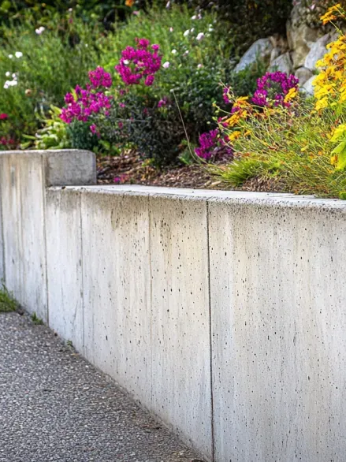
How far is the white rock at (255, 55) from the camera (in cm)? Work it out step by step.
Endpoints: (234, 69), (272, 45)
True size ≈ 38.3 cm
Size in pixels = √((272 − 234)² + (69 − 45)²) = 45 px
Focal length ≈ 830 px
Distance = focal length × true size / size in pixels = 830 × 38.3 / 45 = 706.4 cm
